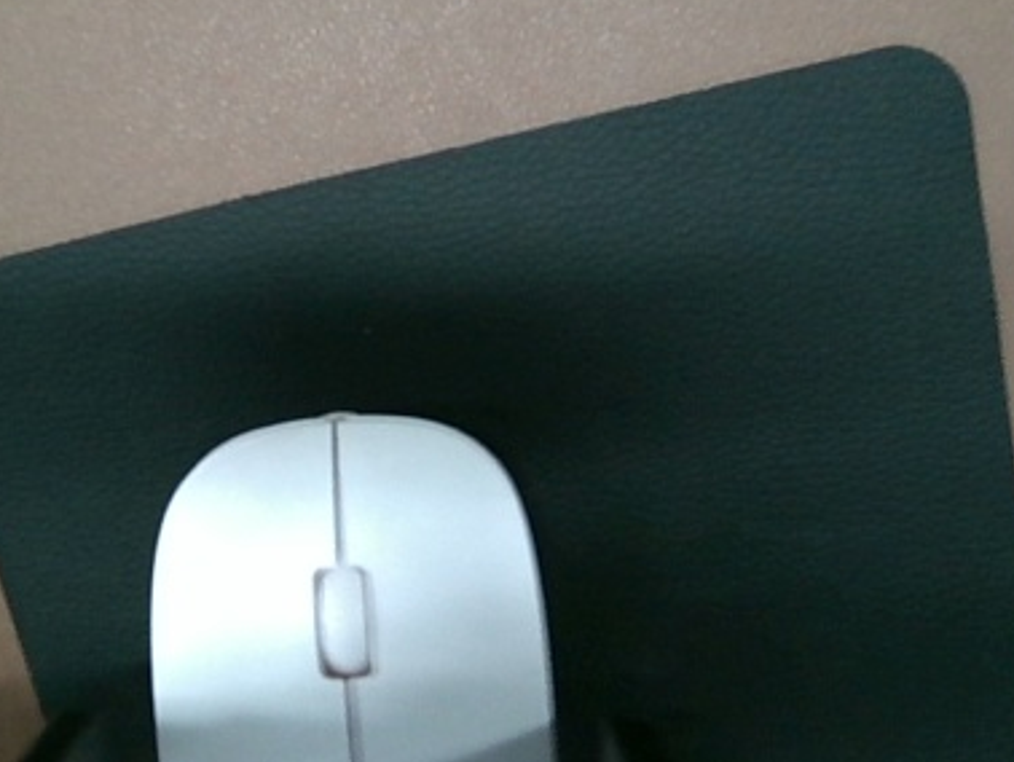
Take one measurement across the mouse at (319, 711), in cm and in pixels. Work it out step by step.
Actual size ≈ 5.6 cm
Endpoints: (156, 721), (550, 698)
Apparent size = √((550 - 156)² + (721 - 698)²) = 395 px
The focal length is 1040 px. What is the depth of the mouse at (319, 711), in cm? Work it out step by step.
Distance = focal length × actual size / apparent size = 1040 × 5.6 / 395 = 14.7 cm
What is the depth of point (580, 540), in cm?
16.6
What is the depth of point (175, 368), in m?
0.160
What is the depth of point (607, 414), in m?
0.162
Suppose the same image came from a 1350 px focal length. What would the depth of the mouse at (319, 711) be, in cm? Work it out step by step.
Distance = focal length × actual size / apparent size = 1350 × 5.6 / 395 = 19.1 cm
